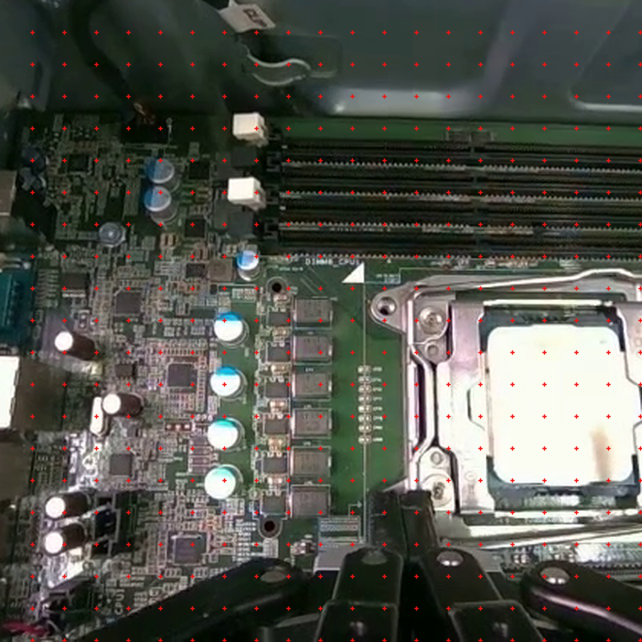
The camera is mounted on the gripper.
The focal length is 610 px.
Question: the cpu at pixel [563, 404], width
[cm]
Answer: Roughly 4.5 cm.

